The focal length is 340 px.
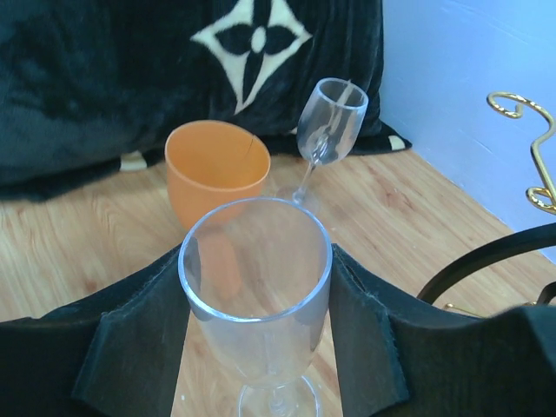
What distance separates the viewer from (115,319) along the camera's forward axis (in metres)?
0.070

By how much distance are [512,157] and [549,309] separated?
0.617 m

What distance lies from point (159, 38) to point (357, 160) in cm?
37.7

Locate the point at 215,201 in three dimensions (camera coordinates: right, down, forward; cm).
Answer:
(-4.4, -0.3, 25.2)

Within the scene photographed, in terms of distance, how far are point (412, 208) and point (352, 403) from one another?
19.54 inches

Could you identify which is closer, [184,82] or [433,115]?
[184,82]

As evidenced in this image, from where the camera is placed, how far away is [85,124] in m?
0.342

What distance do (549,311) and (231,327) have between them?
0.093m

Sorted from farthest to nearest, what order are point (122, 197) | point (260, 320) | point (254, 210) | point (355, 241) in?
point (355, 241) > point (122, 197) > point (254, 210) > point (260, 320)

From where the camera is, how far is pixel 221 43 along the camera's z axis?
0.362 meters

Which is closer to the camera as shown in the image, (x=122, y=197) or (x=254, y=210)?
(x=254, y=210)

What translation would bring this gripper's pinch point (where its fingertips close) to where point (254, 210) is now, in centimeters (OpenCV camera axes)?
(-0.3, -1.8, 0.2)

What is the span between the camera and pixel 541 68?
0.469 m

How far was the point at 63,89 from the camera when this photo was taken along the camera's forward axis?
0.317 metres

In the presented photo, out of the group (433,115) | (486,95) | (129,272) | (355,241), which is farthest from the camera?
(433,115)

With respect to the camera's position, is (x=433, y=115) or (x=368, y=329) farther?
(x=433, y=115)

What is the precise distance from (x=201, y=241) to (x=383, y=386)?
0.092 m

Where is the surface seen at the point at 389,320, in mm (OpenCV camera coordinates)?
(23, 23, 67)

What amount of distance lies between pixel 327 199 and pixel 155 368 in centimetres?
43.6

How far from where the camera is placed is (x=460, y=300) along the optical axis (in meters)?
0.446

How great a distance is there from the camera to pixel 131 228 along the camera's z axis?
398mm

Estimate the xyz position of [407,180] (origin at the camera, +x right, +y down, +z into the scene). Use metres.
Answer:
(0.232, -0.046, 0.592)

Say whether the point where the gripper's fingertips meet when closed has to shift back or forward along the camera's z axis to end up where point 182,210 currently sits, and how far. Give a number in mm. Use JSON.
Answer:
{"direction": "forward", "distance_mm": 124}

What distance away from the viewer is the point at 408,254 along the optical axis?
47.8 centimetres

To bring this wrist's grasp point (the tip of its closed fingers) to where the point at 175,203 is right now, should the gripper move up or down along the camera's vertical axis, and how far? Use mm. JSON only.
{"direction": "up", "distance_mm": 22}

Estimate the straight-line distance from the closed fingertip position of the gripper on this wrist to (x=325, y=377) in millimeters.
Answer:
251

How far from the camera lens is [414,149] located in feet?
2.155
